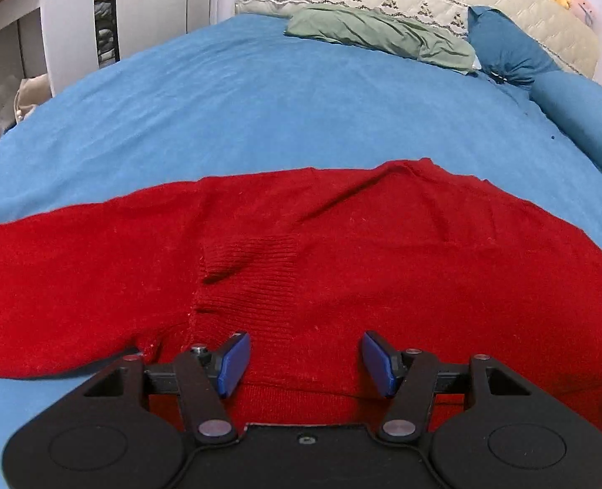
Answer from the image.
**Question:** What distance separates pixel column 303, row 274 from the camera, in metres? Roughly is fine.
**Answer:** About 0.18 metres from the camera.

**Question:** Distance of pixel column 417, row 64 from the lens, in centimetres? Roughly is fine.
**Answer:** 74 centimetres or so.

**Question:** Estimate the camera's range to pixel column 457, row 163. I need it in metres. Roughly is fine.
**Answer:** Looks like 0.32 metres.

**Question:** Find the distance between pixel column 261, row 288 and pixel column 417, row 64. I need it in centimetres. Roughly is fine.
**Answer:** ~86 centimetres

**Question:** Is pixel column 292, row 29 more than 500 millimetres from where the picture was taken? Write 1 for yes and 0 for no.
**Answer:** 1

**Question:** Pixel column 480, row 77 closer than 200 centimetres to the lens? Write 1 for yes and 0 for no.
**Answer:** 1

